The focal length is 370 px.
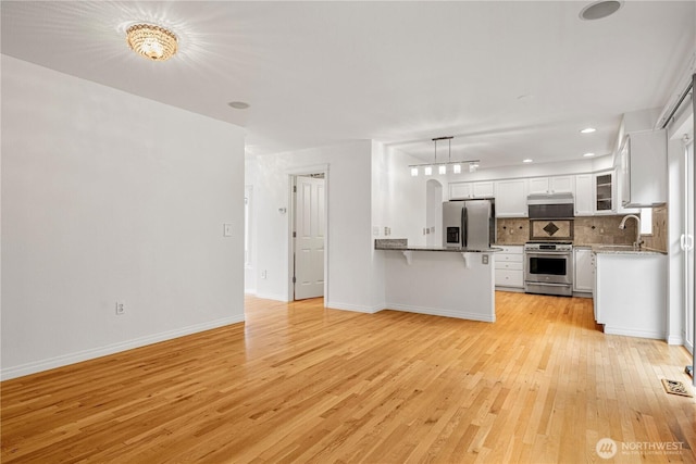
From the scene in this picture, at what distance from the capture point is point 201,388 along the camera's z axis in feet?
8.77

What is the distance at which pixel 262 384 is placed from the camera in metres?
2.75

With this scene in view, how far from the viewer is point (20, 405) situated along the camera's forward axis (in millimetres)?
2395

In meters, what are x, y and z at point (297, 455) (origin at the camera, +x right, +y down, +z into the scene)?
(-0.25, 1.11, 1.86)

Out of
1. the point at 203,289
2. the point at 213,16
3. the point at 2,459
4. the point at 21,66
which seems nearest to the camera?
the point at 2,459

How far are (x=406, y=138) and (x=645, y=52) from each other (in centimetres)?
282

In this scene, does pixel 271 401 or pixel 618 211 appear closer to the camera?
pixel 271 401

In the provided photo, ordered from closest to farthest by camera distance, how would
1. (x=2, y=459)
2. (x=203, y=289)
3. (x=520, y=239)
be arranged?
(x=2, y=459) < (x=203, y=289) < (x=520, y=239)

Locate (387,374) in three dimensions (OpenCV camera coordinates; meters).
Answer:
(0.31, 1.13, 2.95)

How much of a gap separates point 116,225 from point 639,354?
4.98 m

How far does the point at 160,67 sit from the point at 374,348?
121 inches

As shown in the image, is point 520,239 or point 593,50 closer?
point 593,50

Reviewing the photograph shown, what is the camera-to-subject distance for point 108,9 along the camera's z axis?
7.23 ft

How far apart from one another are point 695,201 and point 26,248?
4956 millimetres

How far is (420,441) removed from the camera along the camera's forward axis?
1988 millimetres

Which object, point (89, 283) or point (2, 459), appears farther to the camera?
point (89, 283)

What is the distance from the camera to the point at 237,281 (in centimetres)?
464

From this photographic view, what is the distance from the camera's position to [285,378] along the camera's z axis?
9.35 feet

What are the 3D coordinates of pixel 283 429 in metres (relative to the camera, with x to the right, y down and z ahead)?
(-0.36, 1.12, 2.10)

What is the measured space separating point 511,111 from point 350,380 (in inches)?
126

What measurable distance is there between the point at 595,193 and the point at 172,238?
270 inches

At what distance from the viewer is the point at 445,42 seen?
2574mm

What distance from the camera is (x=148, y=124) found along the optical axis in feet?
12.2
